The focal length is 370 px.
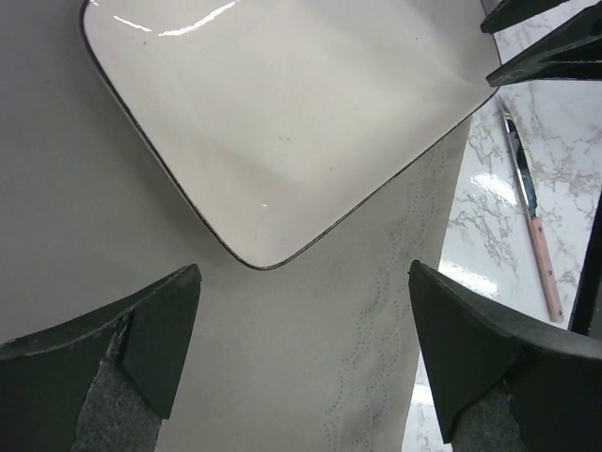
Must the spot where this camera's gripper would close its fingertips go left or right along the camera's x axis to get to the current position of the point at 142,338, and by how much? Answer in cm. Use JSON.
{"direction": "left", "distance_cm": 4.3}

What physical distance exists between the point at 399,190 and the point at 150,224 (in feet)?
0.550

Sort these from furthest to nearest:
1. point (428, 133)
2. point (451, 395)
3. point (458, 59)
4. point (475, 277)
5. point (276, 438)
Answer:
1. point (475, 277)
2. point (458, 59)
3. point (428, 133)
4. point (276, 438)
5. point (451, 395)

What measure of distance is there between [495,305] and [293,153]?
154 mm

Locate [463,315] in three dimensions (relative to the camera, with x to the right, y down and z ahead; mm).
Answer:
(41, 23, 96)

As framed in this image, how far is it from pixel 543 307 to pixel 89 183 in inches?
15.96

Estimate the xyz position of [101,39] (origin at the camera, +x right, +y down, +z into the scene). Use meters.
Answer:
(-0.097, -0.089, 0.173)

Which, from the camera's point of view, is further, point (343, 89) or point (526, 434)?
point (343, 89)

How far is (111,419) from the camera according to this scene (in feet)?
0.274

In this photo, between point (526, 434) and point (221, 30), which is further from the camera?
point (221, 30)

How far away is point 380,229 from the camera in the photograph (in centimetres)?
26.2

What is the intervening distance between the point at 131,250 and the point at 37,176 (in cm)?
5.5

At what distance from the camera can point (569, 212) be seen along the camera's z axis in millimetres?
383

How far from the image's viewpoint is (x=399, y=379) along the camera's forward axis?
27.2 centimetres

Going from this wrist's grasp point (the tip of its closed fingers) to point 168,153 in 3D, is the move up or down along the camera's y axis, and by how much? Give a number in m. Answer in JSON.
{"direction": "up", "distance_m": 0.055}

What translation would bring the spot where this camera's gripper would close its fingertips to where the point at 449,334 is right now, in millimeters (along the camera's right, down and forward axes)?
(43, 13, -43)

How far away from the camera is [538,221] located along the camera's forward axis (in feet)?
1.148

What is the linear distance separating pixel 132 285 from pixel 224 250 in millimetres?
52

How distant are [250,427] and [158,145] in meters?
0.173

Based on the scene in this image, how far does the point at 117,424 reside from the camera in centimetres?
8.6

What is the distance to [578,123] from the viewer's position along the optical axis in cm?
38.6

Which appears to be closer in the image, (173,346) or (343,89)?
(173,346)

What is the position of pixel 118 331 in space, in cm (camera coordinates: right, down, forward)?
(-4.5, 2.5, 8.7)

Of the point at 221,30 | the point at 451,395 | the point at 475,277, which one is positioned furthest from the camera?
the point at 475,277

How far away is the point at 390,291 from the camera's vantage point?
26.8cm

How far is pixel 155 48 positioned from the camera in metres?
0.190

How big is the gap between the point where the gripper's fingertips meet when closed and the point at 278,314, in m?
0.091
